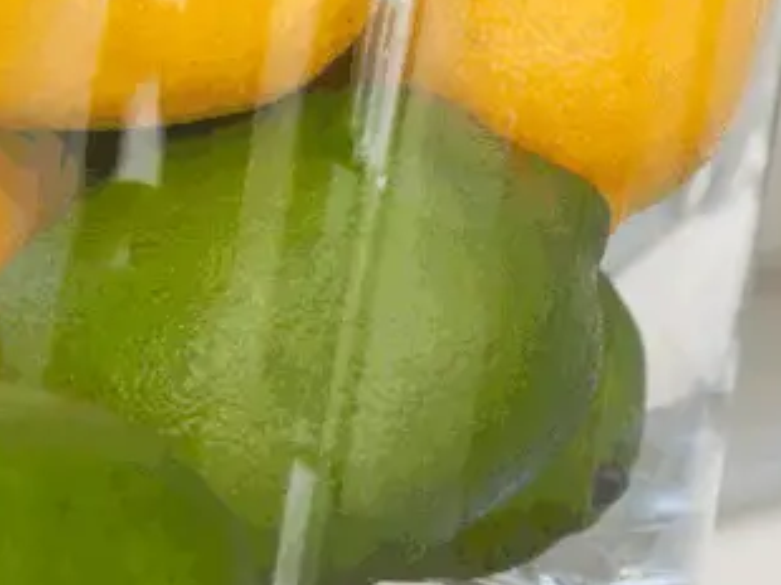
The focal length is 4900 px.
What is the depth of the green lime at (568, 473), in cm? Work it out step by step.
Edges: (609, 280), (430, 577)
True size ≈ 4.0 cm
Size in the image = √((609 − 430)² + (577 − 280)²) = 347 px
Distance = focal length × true size / size in the image = 4900 × 4.0 / 347 = 56.5 cm
